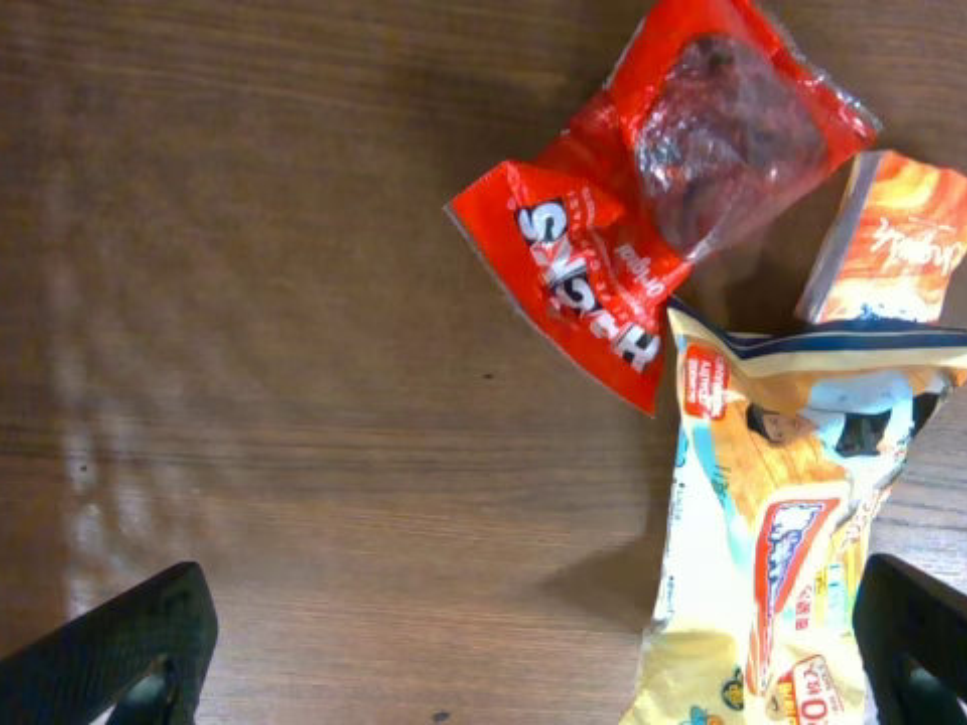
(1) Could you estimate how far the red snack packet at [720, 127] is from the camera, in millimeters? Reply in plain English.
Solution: Along the camera's viewing axis, the red snack packet at [720, 127] is 242 millimeters out.
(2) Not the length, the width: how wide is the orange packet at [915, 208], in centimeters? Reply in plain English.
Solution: The width of the orange packet at [915, 208] is 5.0 centimeters.
